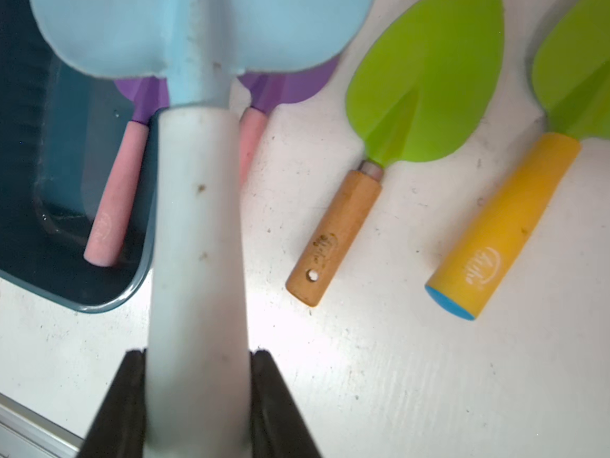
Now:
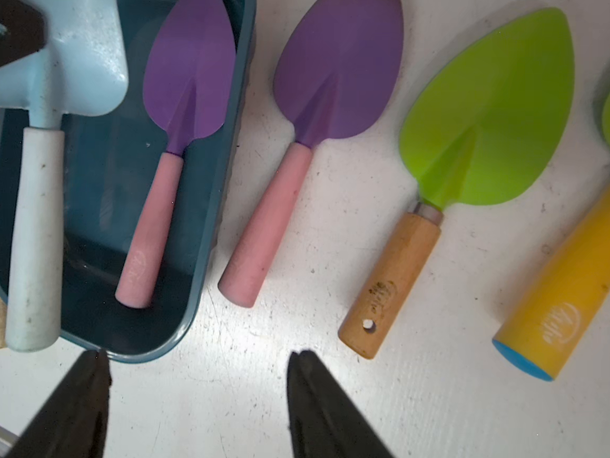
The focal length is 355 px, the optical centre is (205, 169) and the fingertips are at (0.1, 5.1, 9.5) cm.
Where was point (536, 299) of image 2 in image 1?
[463, 246]
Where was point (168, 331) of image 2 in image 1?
[125, 284]
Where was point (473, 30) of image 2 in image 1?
out of view
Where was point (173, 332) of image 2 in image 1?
[130, 283]
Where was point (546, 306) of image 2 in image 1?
[471, 251]
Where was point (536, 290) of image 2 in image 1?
[463, 237]
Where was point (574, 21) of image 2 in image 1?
out of view
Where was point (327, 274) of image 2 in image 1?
[281, 233]
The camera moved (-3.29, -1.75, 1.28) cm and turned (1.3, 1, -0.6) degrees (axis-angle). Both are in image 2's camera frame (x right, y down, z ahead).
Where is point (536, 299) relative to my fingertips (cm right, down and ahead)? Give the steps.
In image 1: (463, 246)
Lens distortion: small
With the camera's turn undone = (463, 246) rotated by (-1.3, -1, 0.6) degrees = (454, 256)
Shift in x = 454 - 536 = -82 px
Pixels from centre = 454 - 205 = 249 px
Depth = (focal length · move right - pixels from centre · move ahead) / shift = (355 · (-3.29) - 249 · 1.28) / (-82) = (-1167.95 - 318.72) / (-82) = -1486.67 / (-82) = 18.1 cm
Right of the camera ≈ 17.0 cm
Down from the camera ≈ 6.2 cm
Offset = (right, down, depth) - fingertips = (17.0, 6.2, 18.1) - (0.1, 5.1, 9.5) = (16.9, 1.1, 8.6) cm
Between the fingers? no
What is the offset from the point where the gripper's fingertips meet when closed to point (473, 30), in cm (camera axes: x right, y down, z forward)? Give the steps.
In image 1: out of view, so can't triangulate
Depth ≈ 21.3 cm
Right of the camera ≈ 16.2 cm
Down from the camera ≈ -7.8 cm
Offset = (right, down, depth) - fingertips = (16.2, -7.8, 21.3) - (0.1, 5.1, 9.5) = (16.1, -12.9, 11.8) cm
Between the fingers? no
